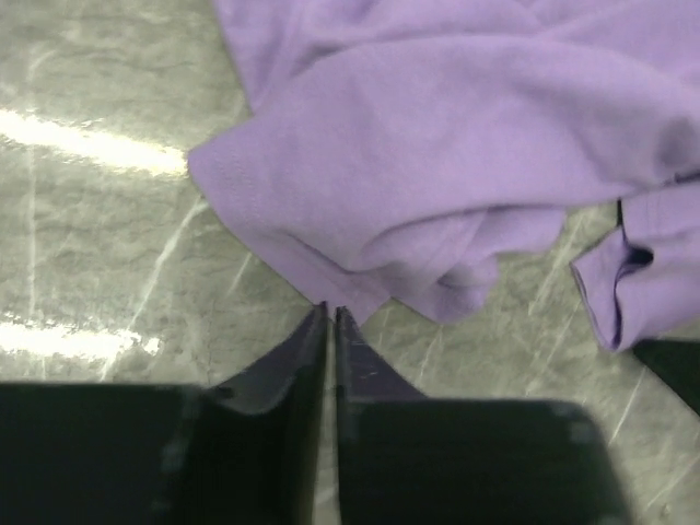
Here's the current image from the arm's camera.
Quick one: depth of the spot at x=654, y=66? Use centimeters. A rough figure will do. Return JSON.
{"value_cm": 22}

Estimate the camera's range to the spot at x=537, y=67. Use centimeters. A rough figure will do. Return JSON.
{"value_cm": 17}

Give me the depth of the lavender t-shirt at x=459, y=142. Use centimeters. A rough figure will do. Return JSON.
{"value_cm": 17}

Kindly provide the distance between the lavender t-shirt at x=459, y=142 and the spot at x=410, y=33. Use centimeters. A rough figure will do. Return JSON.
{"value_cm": 5}

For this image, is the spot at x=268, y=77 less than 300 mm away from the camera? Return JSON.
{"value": true}

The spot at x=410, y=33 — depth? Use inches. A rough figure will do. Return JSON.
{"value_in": 7}

